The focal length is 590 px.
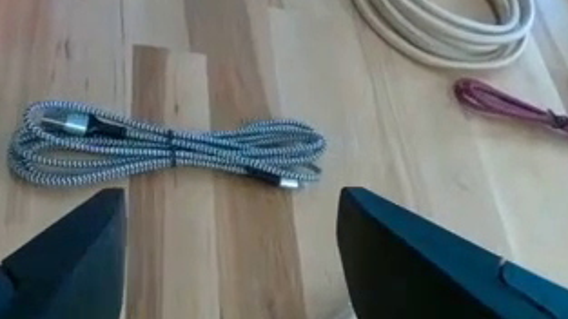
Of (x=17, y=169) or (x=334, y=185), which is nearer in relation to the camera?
(x=17, y=169)

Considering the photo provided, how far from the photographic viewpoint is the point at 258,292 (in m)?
0.29

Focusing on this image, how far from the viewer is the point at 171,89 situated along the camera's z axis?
1.066 feet

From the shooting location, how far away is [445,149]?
1.267 ft

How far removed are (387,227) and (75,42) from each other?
0.27 metres

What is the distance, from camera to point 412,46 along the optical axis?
1.349 ft

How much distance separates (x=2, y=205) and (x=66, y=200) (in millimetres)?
29

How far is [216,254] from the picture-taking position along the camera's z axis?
291 mm

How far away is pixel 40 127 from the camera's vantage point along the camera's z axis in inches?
10.67

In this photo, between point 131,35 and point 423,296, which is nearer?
point 423,296

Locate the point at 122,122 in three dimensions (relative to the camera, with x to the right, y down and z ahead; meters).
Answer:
(-0.081, -0.019, 0.289)

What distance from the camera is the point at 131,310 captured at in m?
0.26

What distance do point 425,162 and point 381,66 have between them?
0.07 m

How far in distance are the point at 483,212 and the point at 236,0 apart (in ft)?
0.65

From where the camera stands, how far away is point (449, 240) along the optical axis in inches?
3.48

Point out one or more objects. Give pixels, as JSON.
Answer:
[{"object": "grey braided cable", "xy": [166, 145]}]

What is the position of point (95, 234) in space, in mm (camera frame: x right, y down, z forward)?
(-27, 11, 82)

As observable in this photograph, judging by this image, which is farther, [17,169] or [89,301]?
[17,169]
